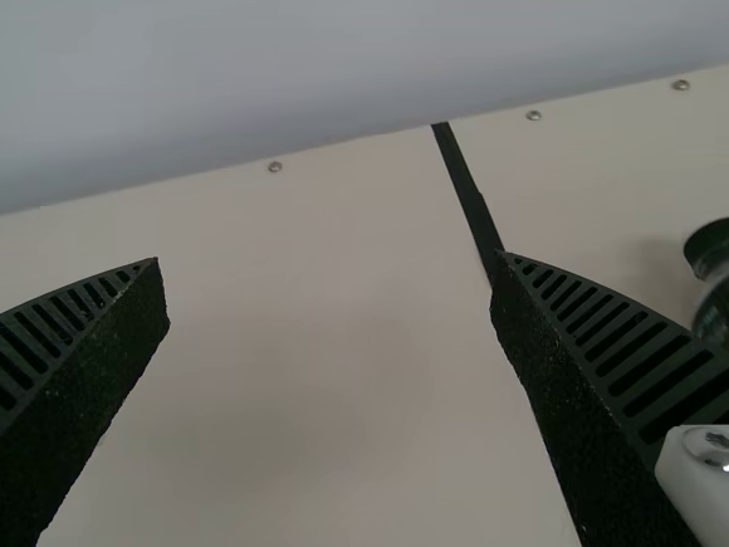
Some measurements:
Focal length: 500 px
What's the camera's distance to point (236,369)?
Roughly 350 mm.
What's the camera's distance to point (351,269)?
Roughly 389 mm.
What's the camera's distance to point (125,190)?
Roughly 508 mm.
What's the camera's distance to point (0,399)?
Roughly 74 mm.
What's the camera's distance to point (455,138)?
Roughly 467 mm.
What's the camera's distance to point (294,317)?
Roughly 370 mm.
